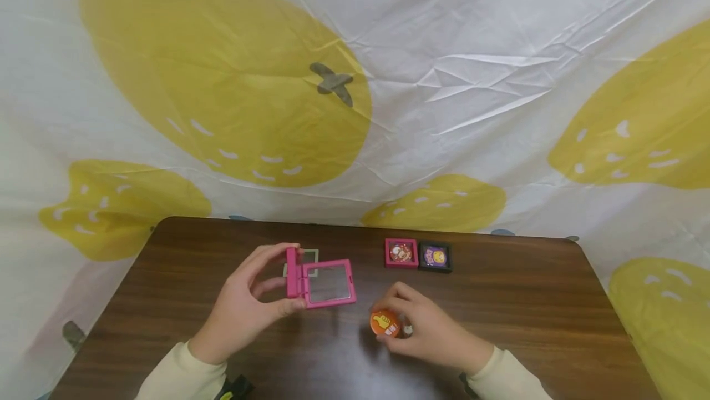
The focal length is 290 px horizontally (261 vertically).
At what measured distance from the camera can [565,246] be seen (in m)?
0.691

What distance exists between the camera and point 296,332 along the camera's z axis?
1.691 feet

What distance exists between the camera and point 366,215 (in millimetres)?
607

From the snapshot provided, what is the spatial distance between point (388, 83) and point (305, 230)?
472mm

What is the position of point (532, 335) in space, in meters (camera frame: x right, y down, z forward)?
(0.326, 0.281, 0.539)

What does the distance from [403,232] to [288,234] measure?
0.278 meters

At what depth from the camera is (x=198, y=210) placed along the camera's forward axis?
624 mm

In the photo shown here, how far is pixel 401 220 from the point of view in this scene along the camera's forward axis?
62.8 cm

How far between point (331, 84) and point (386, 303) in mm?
341

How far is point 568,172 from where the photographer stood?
0.497 metres

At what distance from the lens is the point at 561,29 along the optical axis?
27.4 centimetres

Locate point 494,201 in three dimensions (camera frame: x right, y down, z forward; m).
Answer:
(0.270, 0.001, 0.571)

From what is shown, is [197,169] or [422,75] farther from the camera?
[197,169]

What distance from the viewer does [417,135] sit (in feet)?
1.285

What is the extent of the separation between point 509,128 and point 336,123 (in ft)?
0.789

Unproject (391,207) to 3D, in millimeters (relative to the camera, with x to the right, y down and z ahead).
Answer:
(65, 15, 582)

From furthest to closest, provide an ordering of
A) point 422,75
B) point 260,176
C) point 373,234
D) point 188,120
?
point 373,234, point 260,176, point 188,120, point 422,75

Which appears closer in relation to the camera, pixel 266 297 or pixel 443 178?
pixel 266 297

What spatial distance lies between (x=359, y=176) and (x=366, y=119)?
12.0 centimetres

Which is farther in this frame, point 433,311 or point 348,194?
point 348,194

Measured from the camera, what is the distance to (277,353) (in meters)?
0.497

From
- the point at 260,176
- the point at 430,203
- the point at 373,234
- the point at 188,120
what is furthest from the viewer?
the point at 373,234

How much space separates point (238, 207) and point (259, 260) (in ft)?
1.017
